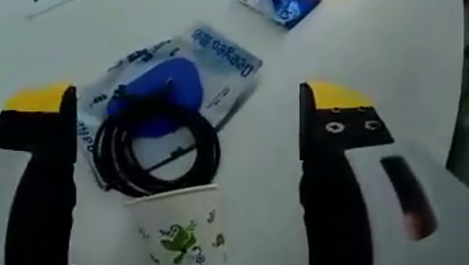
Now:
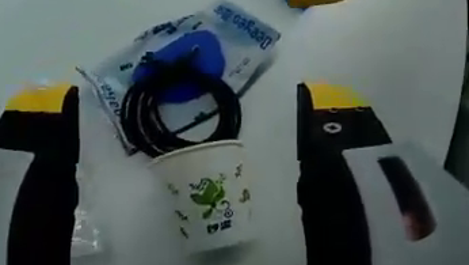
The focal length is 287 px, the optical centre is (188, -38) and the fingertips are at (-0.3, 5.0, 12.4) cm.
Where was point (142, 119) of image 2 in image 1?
[116, 154]
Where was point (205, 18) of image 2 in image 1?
[182, 44]
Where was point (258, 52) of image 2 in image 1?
[238, 80]
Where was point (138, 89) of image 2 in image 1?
[112, 123]
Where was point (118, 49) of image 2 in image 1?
[92, 80]
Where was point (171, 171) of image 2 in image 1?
[143, 214]
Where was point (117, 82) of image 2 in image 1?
[90, 116]
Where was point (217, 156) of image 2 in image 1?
[188, 203]
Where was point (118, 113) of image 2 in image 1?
[91, 149]
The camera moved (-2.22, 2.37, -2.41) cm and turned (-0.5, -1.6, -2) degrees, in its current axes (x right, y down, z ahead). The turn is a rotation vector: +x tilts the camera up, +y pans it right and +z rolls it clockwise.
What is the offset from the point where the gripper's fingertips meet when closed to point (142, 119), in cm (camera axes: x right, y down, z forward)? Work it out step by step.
Same point in image 1: (116, 154)
Lens distortion: too large to triangulate
Depth by eye: about 23.9 cm
Right of the camera: about -4.4 cm
Down from the camera: about 14.7 cm
From the fingertips = (right, down, depth) - fingertips = (-4.4, 14.7, 23.9) - (-0.3, 5.0, 12.4) = (-4.1, 9.7, 11.5) cm
If I closed now, would that point be between the fingertips? no
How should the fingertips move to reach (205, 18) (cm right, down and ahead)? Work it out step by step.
Same point in image 1: (182, 44)
Lens distortion: too large to triangulate
Depth by eye: about 36.4 cm
Right of the camera = (x - centre x) * depth / focal length = (205 - 188) * 36.4 / 287 = 2.2 cm
Down from the camera = (y - centre y) * depth / focal length = (18 - (-38)) * 36.4 / 287 = 7.1 cm
From the fingertips = (right, down, depth) - fingertips = (2.2, 7.1, 36.4) - (-0.3, 5.0, 12.4) = (2.5, 2.1, 24.0) cm
If I closed now, would that point be between the fingertips? no
